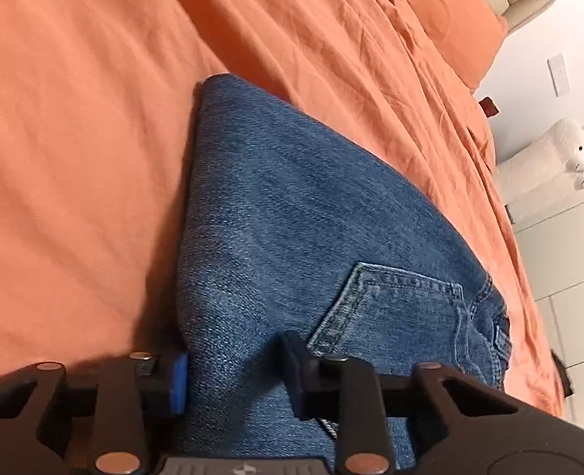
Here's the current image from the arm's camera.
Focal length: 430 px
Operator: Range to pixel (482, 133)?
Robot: 1.041 meters
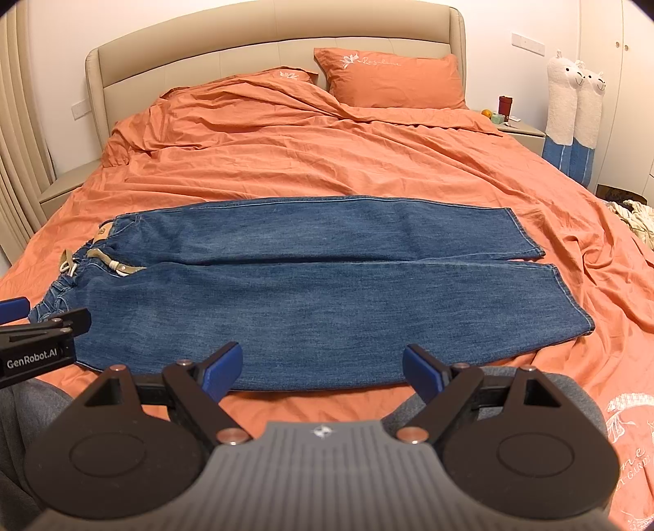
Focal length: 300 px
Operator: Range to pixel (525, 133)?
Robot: 1.318 meters
